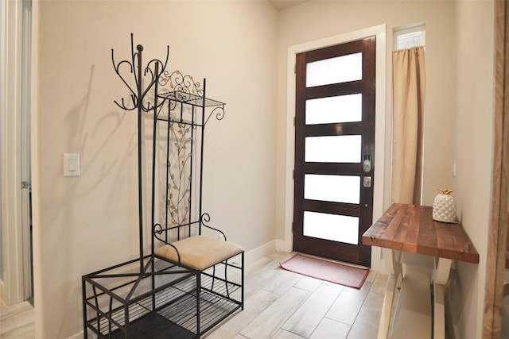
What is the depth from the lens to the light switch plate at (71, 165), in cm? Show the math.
Opposite edges: (71, 153), (71, 176)
Actual size parallel to the image plane ≈ 13.8 cm
Apparent size = 176 - 153 = 23 px
Focal length ≈ 260 px
Distance from the camera = focal length × actual size / apparent size = 260 × 13.8 / 23 = 156.0 cm
